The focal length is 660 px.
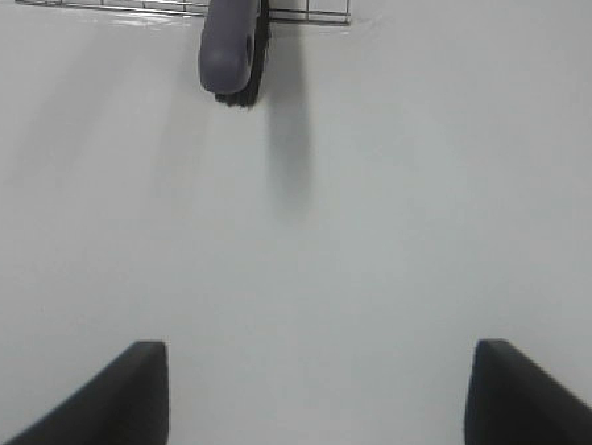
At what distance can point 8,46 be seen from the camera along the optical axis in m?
0.559

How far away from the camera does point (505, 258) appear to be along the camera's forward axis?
0.436 metres

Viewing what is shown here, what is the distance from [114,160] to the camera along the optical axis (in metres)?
0.482

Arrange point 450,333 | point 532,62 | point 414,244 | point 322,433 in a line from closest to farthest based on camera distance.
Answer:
point 322,433 < point 450,333 < point 414,244 < point 532,62

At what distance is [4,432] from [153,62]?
1.045 ft

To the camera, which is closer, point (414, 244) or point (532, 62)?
point (414, 244)

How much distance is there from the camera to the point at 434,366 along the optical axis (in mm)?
383

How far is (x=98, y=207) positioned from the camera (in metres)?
0.453

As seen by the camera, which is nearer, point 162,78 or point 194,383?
point 194,383

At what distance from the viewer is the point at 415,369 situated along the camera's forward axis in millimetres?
381

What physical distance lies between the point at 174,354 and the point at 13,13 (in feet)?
1.225

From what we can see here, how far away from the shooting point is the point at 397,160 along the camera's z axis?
49.3 centimetres

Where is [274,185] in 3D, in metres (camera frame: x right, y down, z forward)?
(-0.015, -0.026, 0.471)

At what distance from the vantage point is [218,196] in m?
0.463

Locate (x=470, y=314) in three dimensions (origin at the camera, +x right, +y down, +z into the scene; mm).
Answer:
(108, 57, 406)

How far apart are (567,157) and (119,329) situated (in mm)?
349

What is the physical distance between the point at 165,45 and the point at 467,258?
0.317 meters

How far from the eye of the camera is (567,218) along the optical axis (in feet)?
1.516

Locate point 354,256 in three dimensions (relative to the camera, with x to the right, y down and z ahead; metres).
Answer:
(0.038, 0.023, 0.433)

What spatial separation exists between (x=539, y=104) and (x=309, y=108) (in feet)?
0.632

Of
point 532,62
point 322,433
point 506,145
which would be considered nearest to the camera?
point 322,433

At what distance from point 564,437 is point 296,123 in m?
0.446

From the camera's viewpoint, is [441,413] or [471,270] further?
[471,270]
